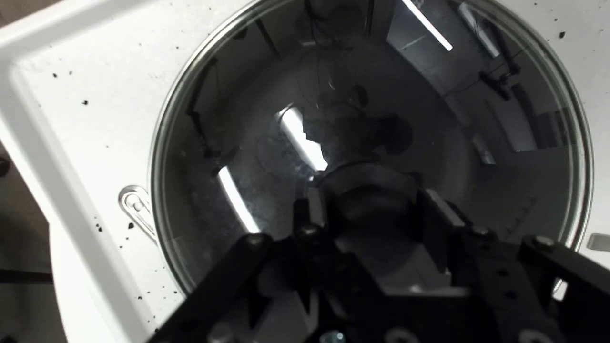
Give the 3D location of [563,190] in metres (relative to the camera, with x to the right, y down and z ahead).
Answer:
(0.147, 0.010, 0.200)

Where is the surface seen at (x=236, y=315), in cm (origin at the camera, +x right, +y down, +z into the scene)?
(-1.8, 3.7, 9.0)

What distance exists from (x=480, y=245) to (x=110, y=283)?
363 millimetres

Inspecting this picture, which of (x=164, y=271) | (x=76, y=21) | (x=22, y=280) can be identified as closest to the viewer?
(x=76, y=21)

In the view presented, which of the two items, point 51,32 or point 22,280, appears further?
point 22,280

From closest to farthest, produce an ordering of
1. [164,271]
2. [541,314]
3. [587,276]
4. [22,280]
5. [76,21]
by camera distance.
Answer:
1. [541,314]
2. [587,276]
3. [76,21]
4. [164,271]
5. [22,280]

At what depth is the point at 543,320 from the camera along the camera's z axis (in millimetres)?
77

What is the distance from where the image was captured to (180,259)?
215 mm

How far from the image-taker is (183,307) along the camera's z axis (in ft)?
0.29

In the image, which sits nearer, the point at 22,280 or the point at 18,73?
the point at 18,73

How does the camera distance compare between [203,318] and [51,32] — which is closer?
[203,318]

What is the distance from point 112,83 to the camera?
305 mm

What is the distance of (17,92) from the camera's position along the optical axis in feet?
1.01

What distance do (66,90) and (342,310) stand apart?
0.33m

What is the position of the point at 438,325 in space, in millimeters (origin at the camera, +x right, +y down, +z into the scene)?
(32, 37, 86)

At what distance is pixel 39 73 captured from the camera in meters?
0.30

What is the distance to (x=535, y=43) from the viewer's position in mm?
188

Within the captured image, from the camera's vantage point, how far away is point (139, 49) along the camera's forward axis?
11.68 inches

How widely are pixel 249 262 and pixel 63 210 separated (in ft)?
1.00

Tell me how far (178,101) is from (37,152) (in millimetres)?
202

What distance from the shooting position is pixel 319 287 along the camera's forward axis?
0.324 feet

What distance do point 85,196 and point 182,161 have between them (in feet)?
0.60

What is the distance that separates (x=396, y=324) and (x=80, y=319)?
419mm
